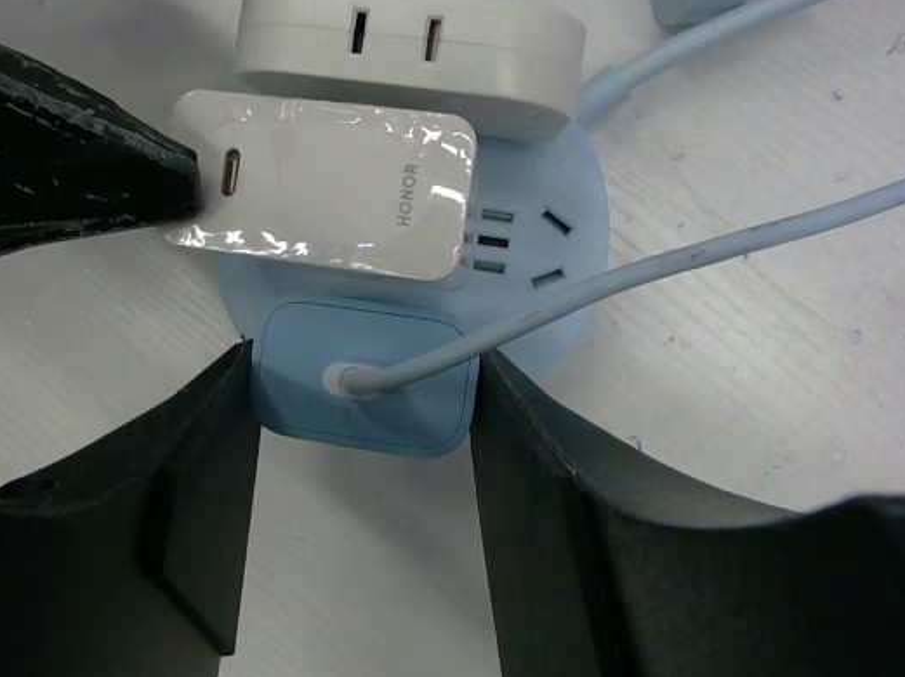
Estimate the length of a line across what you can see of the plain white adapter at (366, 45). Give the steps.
Actual size ≈ 6.0 cm
Opposite edges: (240, 26), (578, 78)
Size in the image = √((578 − 240)² + (78 − 26)²) = 342 px
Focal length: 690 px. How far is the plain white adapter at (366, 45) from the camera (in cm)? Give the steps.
Distance = focal length × actual size / size in the image = 690 × 6.0 / 342 = 12.1 cm
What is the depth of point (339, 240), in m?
0.115
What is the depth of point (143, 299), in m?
0.212
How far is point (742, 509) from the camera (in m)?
0.040
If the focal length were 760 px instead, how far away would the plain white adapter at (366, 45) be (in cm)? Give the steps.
Distance = focal length × actual size / size in the image = 760 × 6.0 / 342 = 13.3 cm
